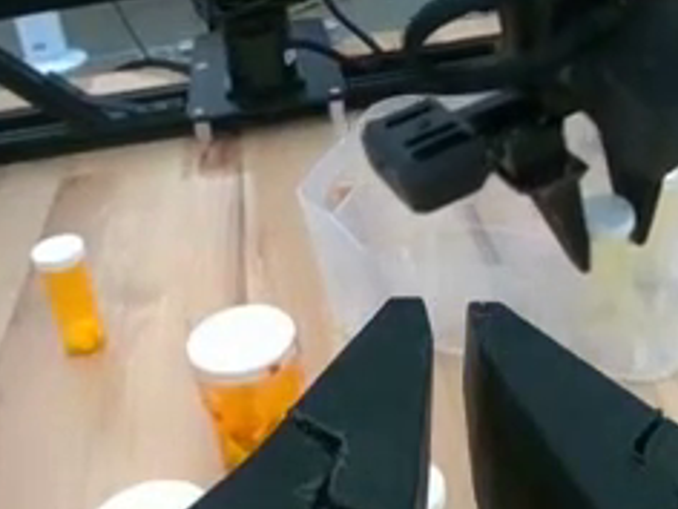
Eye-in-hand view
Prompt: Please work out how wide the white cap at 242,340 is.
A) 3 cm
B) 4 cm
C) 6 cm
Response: B

